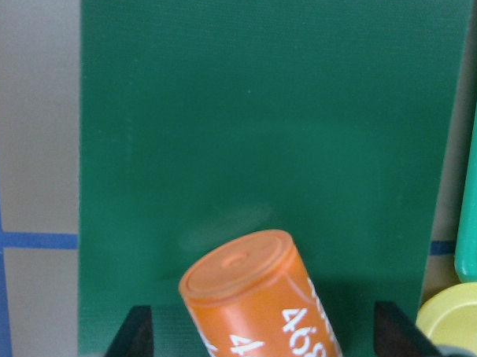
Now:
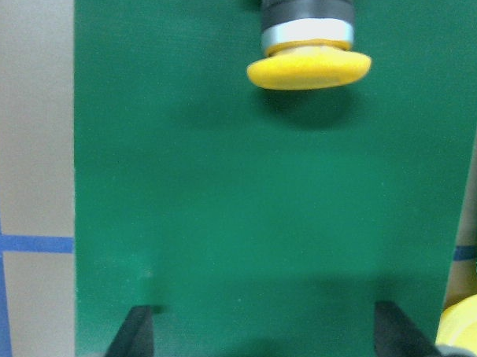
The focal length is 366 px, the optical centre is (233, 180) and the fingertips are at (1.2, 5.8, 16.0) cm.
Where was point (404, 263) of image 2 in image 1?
[388, 261]
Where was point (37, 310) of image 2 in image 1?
[37, 306]
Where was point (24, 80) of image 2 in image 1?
[26, 83]
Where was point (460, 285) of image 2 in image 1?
[437, 278]
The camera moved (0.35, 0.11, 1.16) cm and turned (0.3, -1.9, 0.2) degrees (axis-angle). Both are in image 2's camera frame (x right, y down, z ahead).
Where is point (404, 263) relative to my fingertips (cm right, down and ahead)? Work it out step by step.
Match in image 1: (388, 261)
Lens distortion: small
With the camera's turn undone = (388, 261) rotated by (-0.3, 1.9, -0.2) degrees = (403, 264)
Parallax in x = 403 - 404 = -1 px, too small to triangulate
Estimated depth: about 14.6 cm
Right of the camera = (x - centre x) * depth / focal length = (404 - 233) * 14.6 / 366 = 6.8 cm
Down from the camera = (y - centre y) * depth / focal length = (263 - 180) * 14.6 / 366 = 3.3 cm
From the fingertips = (right, down, depth) - fingertips = (6.8, 3.3, 14.6) - (1.2, 5.8, 16.0) = (5.6, -2.5, -1.4) cm
Would the fingertips close on that exact spot? no
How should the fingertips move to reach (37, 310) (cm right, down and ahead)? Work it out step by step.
Match in image 1: (37, 306)
Lens distortion: small, but the parallax is too slight for a reliable depth
Estimated depth: about 22.2 cm
Right of the camera = (x - centre x) * depth / focal length = (37 - 233) * 22.2 / 366 = -11.9 cm
Down from the camera = (y - centre y) * depth / focal length = (310 - 180) * 22.2 / 366 = 7.9 cm
From the fingertips = (right, down, depth) - fingertips = (-11.9, 7.9, 22.2) - (1.2, 5.8, 16.0) = (-13.1, 2.1, 6.2) cm
Would the fingertips close on that exact spot? no
